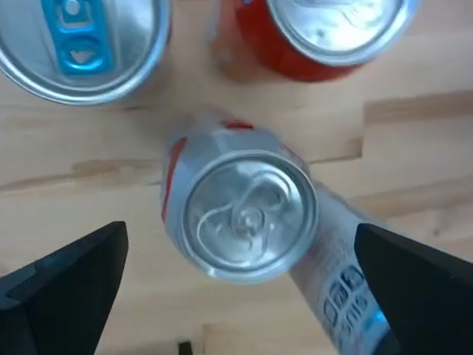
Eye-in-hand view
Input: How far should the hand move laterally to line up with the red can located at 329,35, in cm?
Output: 2.7 centimetres right
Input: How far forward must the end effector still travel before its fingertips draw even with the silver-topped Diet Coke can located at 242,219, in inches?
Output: 0.4 inches
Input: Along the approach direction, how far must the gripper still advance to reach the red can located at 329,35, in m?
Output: 0.015 metres
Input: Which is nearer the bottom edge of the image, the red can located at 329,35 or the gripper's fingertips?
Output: the gripper's fingertips
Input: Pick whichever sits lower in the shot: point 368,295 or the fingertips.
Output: point 368,295
